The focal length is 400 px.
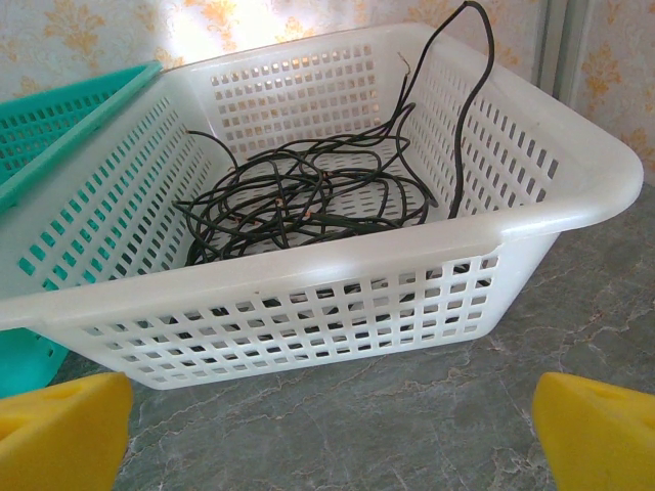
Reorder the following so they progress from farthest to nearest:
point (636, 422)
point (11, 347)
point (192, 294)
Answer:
point (11, 347)
point (192, 294)
point (636, 422)

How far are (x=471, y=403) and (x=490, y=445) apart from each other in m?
0.02

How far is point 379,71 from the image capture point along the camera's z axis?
40.0 centimetres

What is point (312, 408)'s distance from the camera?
19.9cm

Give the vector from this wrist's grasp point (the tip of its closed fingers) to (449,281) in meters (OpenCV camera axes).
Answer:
(0.046, -0.020, 0.064)

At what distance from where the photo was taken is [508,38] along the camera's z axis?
444 mm

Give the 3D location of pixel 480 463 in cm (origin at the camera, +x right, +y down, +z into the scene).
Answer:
(6.2, 9.3, 16.6)

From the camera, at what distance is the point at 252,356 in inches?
7.72

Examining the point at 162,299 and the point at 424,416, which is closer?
the point at 162,299

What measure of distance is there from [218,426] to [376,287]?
0.367 ft

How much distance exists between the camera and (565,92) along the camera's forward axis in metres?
0.45

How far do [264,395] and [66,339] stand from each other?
0.319 ft

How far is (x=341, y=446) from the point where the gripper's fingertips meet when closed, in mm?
106

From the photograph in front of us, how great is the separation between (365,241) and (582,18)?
0.44 meters

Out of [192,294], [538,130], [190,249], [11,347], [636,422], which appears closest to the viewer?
[636,422]

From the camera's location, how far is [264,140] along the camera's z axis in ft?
1.40

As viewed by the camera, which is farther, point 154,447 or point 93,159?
point 93,159

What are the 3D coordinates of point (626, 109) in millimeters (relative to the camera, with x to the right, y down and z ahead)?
(285, -128, 383)

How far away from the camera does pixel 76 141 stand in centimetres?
25.3

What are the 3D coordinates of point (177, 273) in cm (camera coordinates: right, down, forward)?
(-5.0, 1.0, 13.0)

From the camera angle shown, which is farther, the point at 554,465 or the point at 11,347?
the point at 11,347

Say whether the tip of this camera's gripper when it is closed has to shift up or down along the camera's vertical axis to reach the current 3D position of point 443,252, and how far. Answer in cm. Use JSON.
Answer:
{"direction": "up", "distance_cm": 3.2}

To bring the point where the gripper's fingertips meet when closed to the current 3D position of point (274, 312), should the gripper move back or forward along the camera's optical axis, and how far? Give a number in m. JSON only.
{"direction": "forward", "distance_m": 0.066}

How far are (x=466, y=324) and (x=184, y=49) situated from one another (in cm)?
39.8

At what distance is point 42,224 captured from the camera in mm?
196

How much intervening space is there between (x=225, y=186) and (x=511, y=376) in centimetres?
28.1

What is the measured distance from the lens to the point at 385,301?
170 mm
